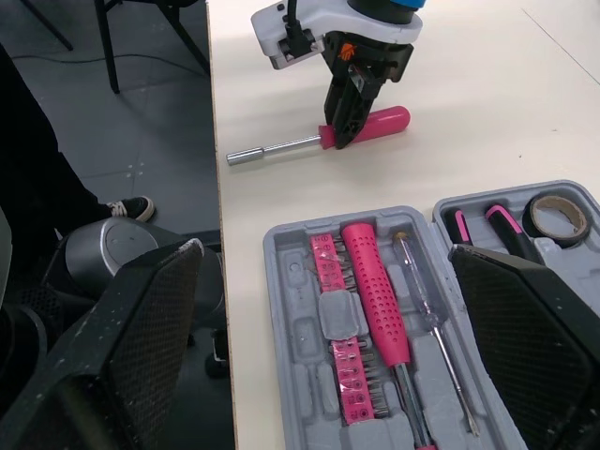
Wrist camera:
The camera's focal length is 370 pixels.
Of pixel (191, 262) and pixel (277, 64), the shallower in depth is pixel (191, 262).
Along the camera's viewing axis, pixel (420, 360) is 22 cm out.
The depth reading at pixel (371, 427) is 20 cm.
